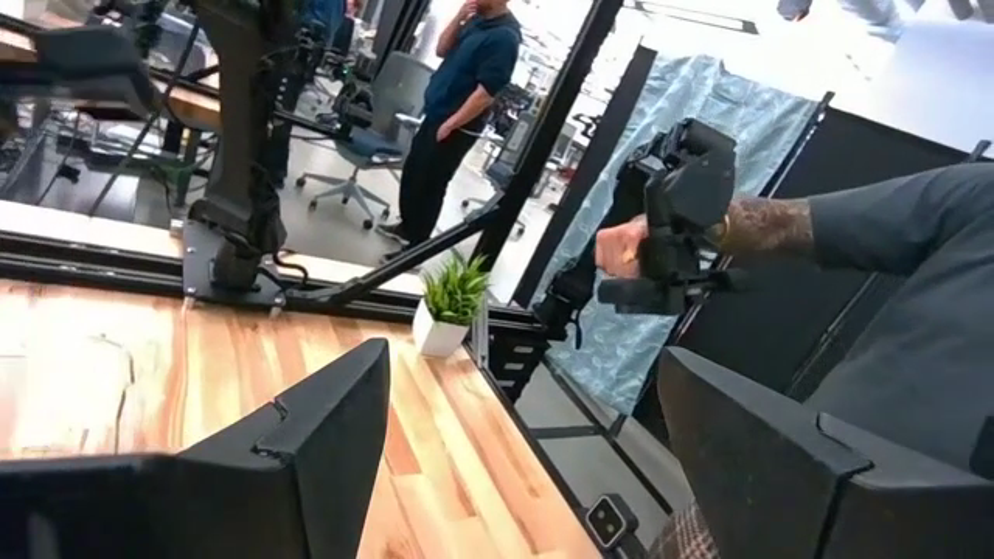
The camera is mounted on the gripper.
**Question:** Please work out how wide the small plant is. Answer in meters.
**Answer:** 0.09 metres.

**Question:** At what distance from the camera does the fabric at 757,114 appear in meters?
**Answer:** 2.28 metres.

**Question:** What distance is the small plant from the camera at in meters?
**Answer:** 0.77 metres.

